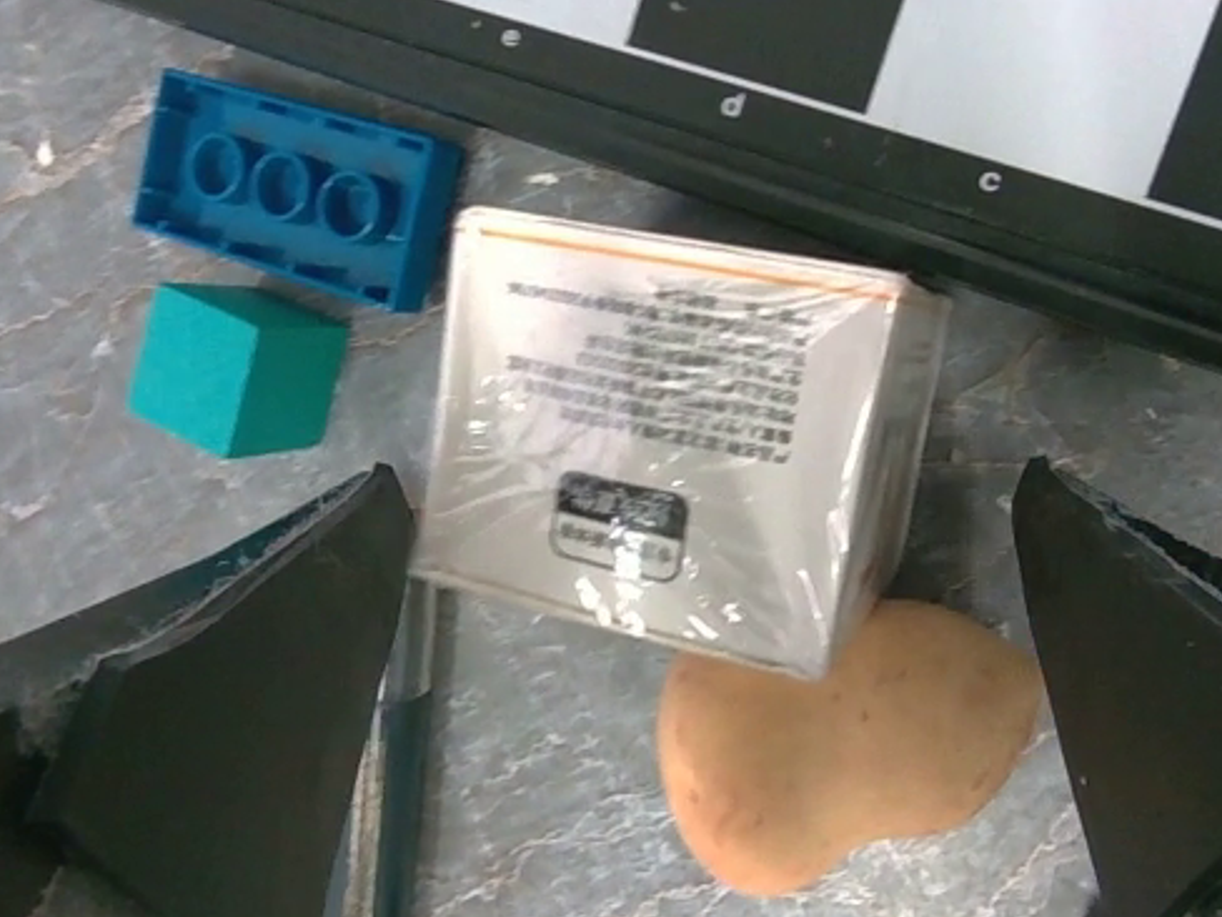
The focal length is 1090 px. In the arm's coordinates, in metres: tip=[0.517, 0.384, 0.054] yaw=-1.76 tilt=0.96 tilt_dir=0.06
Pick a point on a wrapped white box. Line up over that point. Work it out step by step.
Wrapped white box: at (679, 432)
Going straight down, the gripper lands at: (709, 493)
Offset right in the image ≈ 0.004 m
Offset up in the image ≈ 0.009 m
Image right, in the arm's axes = (cos(yaw), sin(yaw)) = (cos(-1.76), sin(-1.76)) = (-0.188, -0.982)
Image up, in the arm's axes = (-sin(yaw), cos(yaw)) = (0.982, -0.188)
Move = offset right · image right + offset up · image up = 0.004 · (-0.188, -0.982) + 0.009 · (0.982, -0.188) = (0.008, -0.006) m
Goal = tip + move = (0.517, 0.384) + (0.008, -0.006) = (0.525, 0.378) m
Length of the move = √(0.008² + (-0.006)²) = 0.010 m
Already lined up (within 0.02 m)? 0.010 < 0.02, so yes
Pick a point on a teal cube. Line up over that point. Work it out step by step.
Teal cube: at (236, 369)
Going straight down, the gripper lands at: (709, 493)
Offset right in the image ≈ -0.091 m
Offset up in the image ≈ 0.018 m
Image right, in the arm's axes = (cos(yaw), sin(yaw)) = (cos(-1.76), sin(-1.76)) = (-0.188, -0.982)
Image up, in the arm's axes = (-sin(yaw), cos(yaw)) = (0.982, -0.188)
Move = offset right · image right + offset up · image up = -0.091 · (-0.188, -0.982) + 0.018 · (0.982, -0.188) = (0.035, 0.086) m
Goal = tip + move = (0.517, 0.384) + (0.035, 0.086) = (0.552, 0.470) m
Length of the move = √(0.035² + 0.086²) = 0.093 m
Already lined up (within 0.02 m)? 0.093 ≥ 0.02, so no
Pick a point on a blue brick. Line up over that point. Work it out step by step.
Blue brick: at (296, 189)
Going straight down, the gripper lands at: (709, 493)
Offset right in the image ≈ -0.092 m
Offset up in the image ≈ 0.053 m
Image right, in the arm's axes = (cos(yaw), sin(yaw)) = (cos(-1.76), sin(-1.76)) = (-0.188, -0.982)
Image up, in the arm's axes = (-sin(yaw), cos(yaw)) = (0.982, -0.188)
Move = offset right · image right + offset up · image up = -0.092 · (-0.188, -0.982) + 0.053 · (0.982, -0.188) = (0.069, 0.080) m
Goal = tip + move = (0.517, 0.384) + (0.069, 0.080) = (0.586, 0.464) m
Length of the move = √(0.069² + 0.080²) = 0.106 m
Already lined up (within 0.02 m)? 0.106 ≥ 0.02, so no
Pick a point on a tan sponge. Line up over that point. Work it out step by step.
Tan sponge: at (855, 732)
Going straight down, the gripper lands at: (709, 493)
Offset right in the image ≈ 0.020 m
Offset up in the image ≈ -0.033 m
Image right, in the arm's axes = (cos(yaw), sin(yaw)) = (cos(-1.76), sin(-1.76)) = (-0.188, -0.982)
Image up, in the arm's axes = (-sin(yaw), cos(yaw)) = (0.982, -0.188)
Move = offset right · image right + offset up · image up = 0.020 · (-0.188, -0.982) + (-0.033) · (0.982, -0.188) = (-0.036, -0.013) m
Goal = tip + move = (0.517, 0.384) + (-0.036, -0.013) = (0.481, 0.371) m
Length of the move = √((-0.036)² + (-0.013)²) = 0.038 m
Already lined up (within 0.02 m)? 0.038 ≥ 0.02, so no
